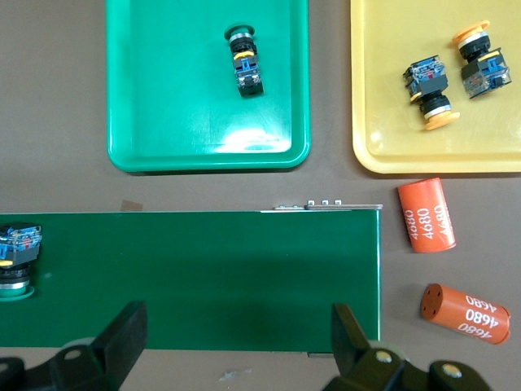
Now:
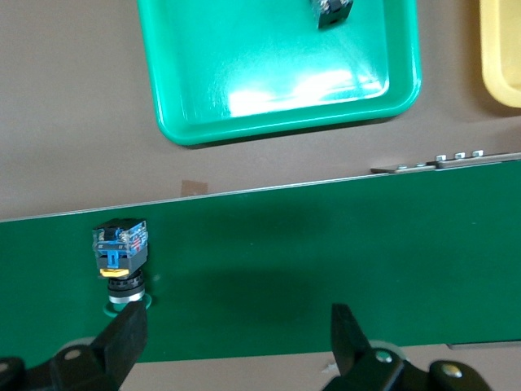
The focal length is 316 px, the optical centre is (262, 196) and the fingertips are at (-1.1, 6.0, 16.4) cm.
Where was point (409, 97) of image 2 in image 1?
[300, 155]
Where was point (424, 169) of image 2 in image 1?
[296, 209]
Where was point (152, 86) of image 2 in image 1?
[107, 123]
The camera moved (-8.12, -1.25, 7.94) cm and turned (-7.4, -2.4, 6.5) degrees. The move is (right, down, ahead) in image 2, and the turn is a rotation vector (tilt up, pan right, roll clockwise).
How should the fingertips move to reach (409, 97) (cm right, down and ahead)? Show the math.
Match in image 1: (300, 155)
Lens distortion: small
Corrected for the turn = (300, 155) rotated by (7.4, 2.4, -6.5) degrees = (307, 107)
Disparity in x = 307 − 409 = -102 px
Pixels from centre = 307 − 262 = 45 px
Depth = (focal length × move right − pixels from centre × move ahead) ÷ disparity = (316 × (-8.12) − 45 × 7.94) ÷ (-102) = (-2565.92 − 357.3) ÷ (-102) = -2923.22 ÷ (-102) = 28.7 cm
Right of the camera ≈ 13.5 cm
Down from the camera ≈ -9.1 cm
Offset = (right, down, depth) − fingertips = (13.5, -9.1, 28.7) − (-1.1, 6.0, 16.4) = (14.6, -15.1, 12.3) cm
Between the fingers? no
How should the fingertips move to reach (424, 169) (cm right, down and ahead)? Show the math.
Match in image 1: (296, 209)
Lens distortion: small
Corrected for the turn = (296, 209) rotated by (7.4, 2.4, -6.5) degrees = (309, 163)
Disparity in x = 309 − 424 = -115 px
Pixels from centre = 309 − 262 = 47 px
Depth = (focal length × move right − pixels from centre × move ahead) ÷ disparity = (316 × (-8.12) − 47 × 7.94) ÷ (-115) = (-2565.92 − 373.18) ÷ (-115) = -2939.1 ÷ (-115) = 25.6 cm
Right of the camera = (x − centre x) × depth ÷ focal length = (424 − 262) × 25.6 ÷ 316 = 13.1 cm
Down from the camera = (y − centre y) × depth ÷ focal length = (169 − 196) × 25.6 ÷ 316 = -2.2 cm
Offset = (right, down, depth) − fingertips = (13.1, -2.2, 25.6) − (-1.1, 6.0, 16.4) = (14.2, -8.2, 9.2) cm
Between the fingers? no
